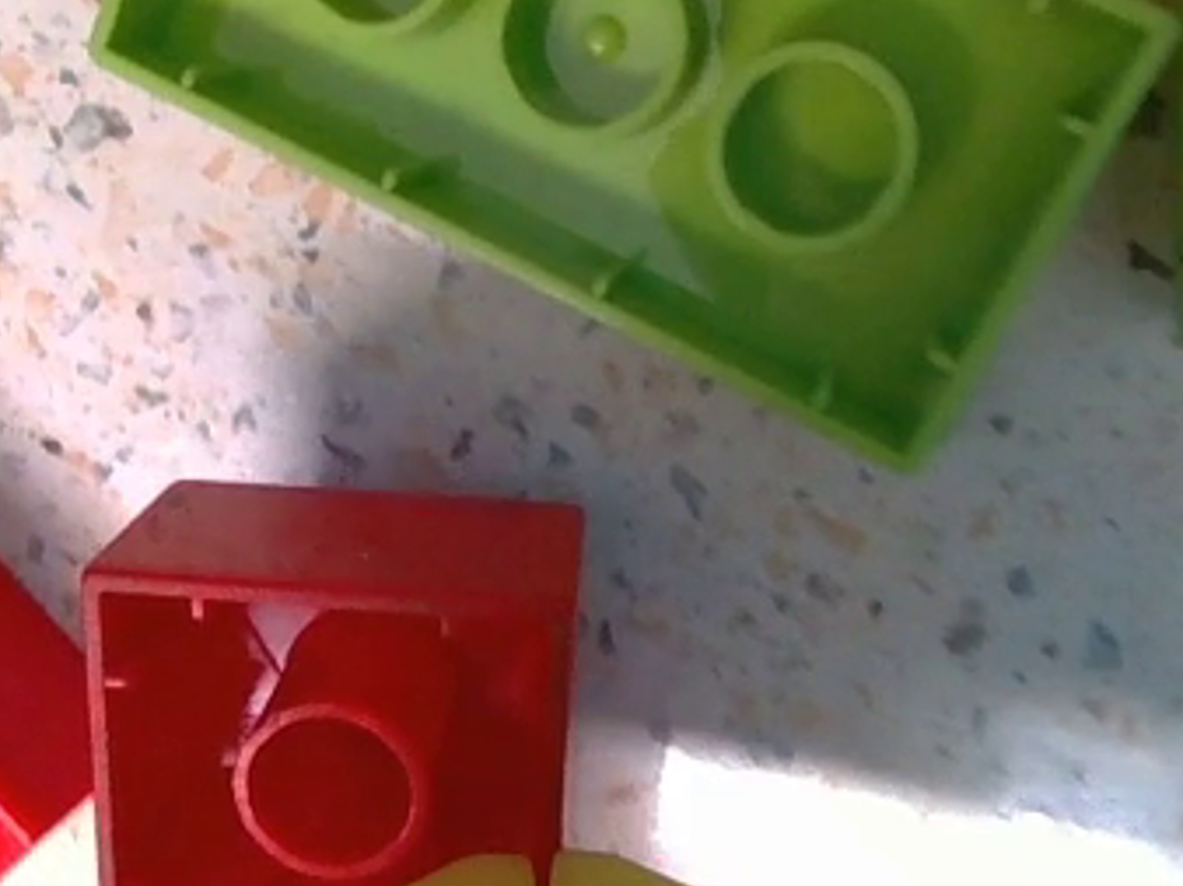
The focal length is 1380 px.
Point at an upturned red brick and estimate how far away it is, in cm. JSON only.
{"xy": [330, 740], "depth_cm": 9.9}
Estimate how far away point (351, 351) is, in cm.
11.2
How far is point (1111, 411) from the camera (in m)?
0.097
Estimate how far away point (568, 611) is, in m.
0.090
